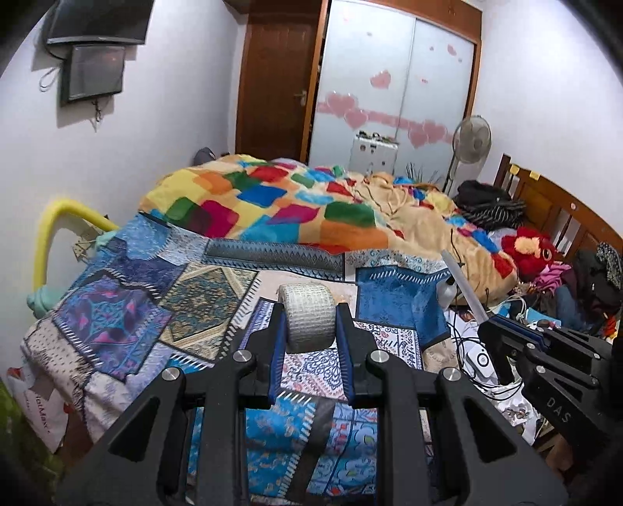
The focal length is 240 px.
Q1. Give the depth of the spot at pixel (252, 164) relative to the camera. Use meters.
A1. approximately 1.073 metres

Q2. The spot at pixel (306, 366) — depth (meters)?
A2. approximately 0.356 metres

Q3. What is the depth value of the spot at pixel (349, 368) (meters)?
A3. approximately 0.077 metres

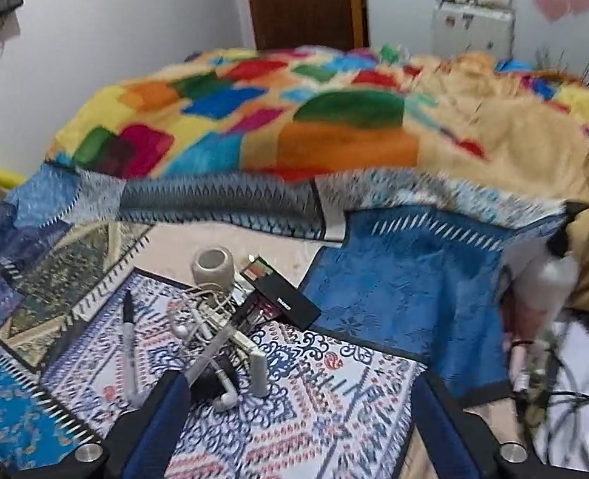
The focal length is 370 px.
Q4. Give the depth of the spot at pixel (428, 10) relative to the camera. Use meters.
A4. approximately 1.617 metres

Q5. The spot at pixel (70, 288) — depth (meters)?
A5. approximately 0.404 metres

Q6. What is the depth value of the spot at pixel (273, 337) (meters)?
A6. approximately 0.311 metres

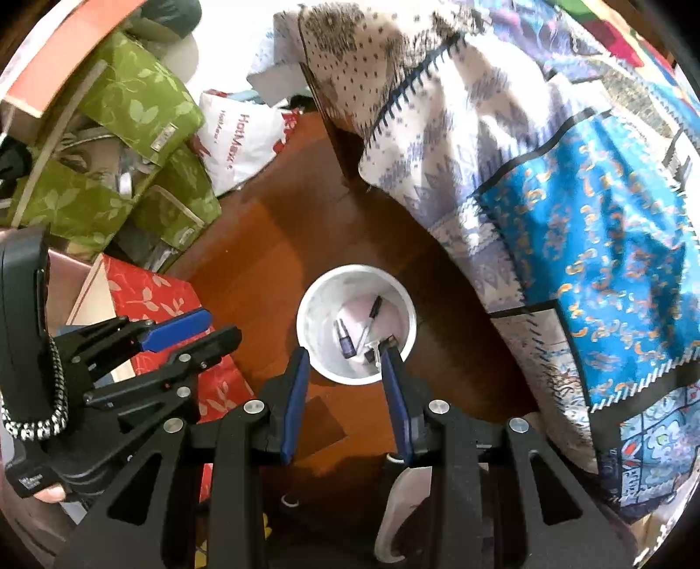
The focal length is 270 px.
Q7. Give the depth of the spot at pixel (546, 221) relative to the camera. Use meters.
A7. approximately 0.159 metres

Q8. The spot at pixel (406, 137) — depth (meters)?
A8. approximately 0.208 metres

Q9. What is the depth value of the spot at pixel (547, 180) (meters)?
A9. approximately 0.151 metres

